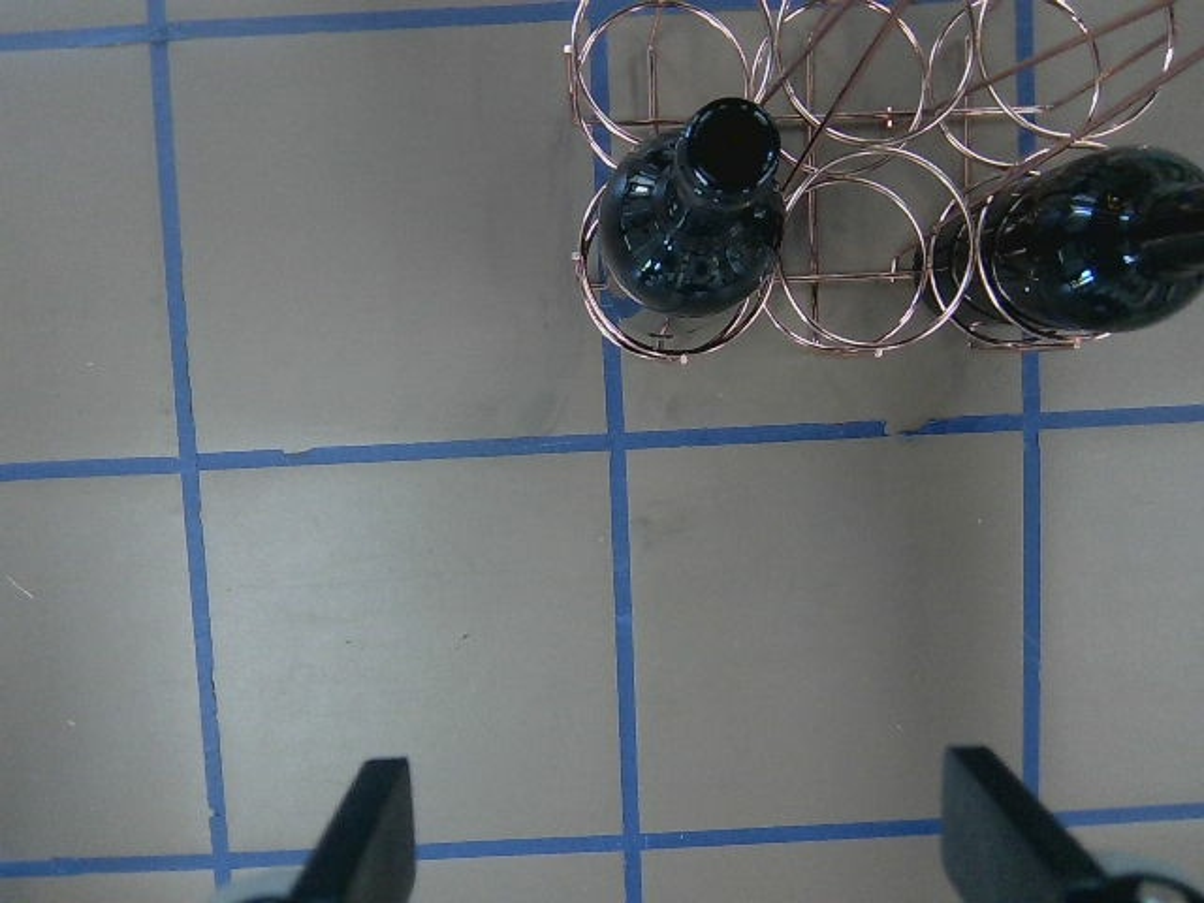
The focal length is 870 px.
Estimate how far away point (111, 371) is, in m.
0.491
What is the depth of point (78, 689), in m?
0.507
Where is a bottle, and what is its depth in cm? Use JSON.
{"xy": [708, 179], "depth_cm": 23.5}
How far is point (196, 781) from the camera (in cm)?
51.2
